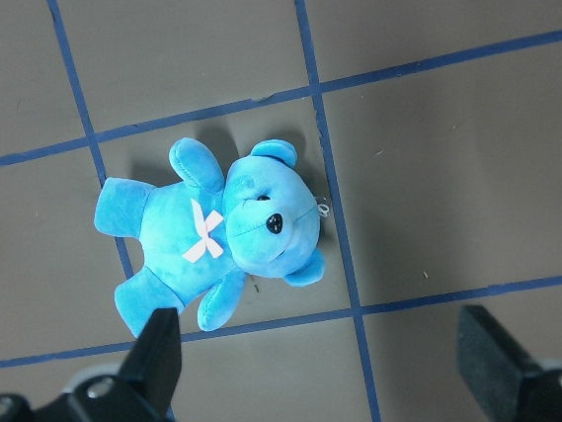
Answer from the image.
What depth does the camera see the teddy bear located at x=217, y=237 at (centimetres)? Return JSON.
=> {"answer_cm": 42.0}
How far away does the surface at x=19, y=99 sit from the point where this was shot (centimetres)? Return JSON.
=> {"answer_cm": 47.8}
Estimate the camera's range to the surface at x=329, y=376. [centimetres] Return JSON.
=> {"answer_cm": 49.2}
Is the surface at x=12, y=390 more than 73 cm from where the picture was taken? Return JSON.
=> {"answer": false}
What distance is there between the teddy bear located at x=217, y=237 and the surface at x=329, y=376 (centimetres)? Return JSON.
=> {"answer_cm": 20.1}
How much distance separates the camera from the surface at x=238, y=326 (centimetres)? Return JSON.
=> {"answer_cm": 49.4}
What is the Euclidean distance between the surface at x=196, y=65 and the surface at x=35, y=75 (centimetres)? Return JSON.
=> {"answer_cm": 17.2}
